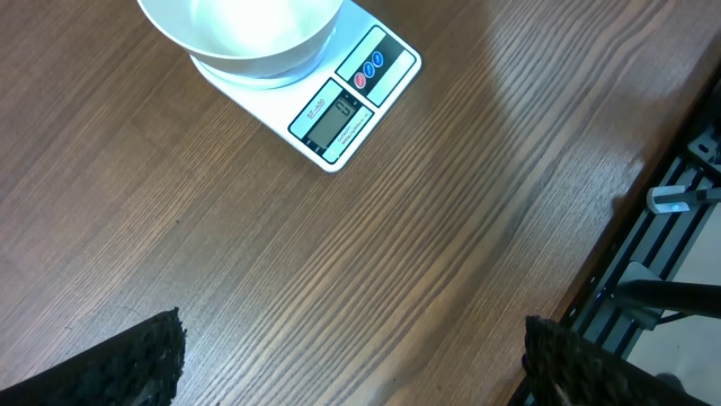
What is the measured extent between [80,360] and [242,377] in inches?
11.70

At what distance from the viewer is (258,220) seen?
348 mm

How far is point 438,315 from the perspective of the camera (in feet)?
1.142

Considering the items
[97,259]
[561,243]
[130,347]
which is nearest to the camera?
[130,347]

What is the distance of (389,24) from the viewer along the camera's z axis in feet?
1.265

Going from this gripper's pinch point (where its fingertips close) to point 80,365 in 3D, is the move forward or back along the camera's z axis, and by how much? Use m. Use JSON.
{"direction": "back", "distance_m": 0.031}

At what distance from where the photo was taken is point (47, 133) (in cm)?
34.6

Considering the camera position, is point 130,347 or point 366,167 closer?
point 130,347

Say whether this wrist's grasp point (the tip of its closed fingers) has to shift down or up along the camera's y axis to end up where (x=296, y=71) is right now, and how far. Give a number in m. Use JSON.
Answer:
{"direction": "up", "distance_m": 0.153}

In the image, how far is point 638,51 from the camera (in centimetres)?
40.2

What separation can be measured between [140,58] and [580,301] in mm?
495

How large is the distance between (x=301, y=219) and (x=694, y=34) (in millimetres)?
484

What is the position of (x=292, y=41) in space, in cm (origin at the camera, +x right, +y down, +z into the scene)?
(-6.4, -15.0, 33.5)

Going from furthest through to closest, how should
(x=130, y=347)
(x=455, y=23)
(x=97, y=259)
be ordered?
(x=455, y=23) > (x=97, y=259) > (x=130, y=347)

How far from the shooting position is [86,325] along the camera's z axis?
0.325 meters

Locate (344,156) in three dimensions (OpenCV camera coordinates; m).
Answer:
(-0.017, -0.045, 0.346)

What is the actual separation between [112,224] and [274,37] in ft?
0.757

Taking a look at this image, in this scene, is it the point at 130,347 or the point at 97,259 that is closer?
the point at 130,347

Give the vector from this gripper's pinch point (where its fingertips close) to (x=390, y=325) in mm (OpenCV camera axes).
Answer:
(28, 80, 248)

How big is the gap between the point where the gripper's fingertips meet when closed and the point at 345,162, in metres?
0.262

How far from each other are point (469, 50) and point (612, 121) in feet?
0.563

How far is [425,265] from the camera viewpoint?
1.159 feet

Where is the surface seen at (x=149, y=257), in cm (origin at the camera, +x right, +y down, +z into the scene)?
(-19.7, 5.0, 33.7)

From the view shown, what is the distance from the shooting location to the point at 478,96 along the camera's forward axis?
0.381m

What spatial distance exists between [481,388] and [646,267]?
19.2 centimetres

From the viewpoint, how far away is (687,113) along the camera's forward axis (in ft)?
1.297

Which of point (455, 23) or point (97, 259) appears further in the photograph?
point (455, 23)
